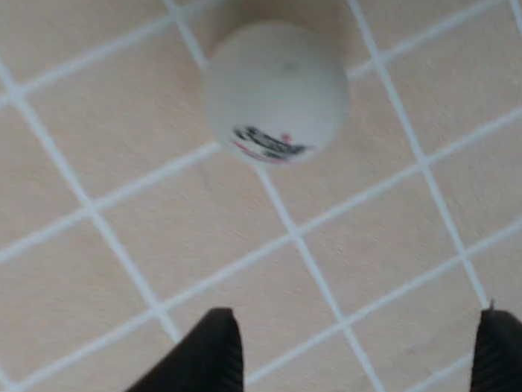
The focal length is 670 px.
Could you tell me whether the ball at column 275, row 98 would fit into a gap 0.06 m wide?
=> yes
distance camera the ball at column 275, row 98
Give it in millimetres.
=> 167
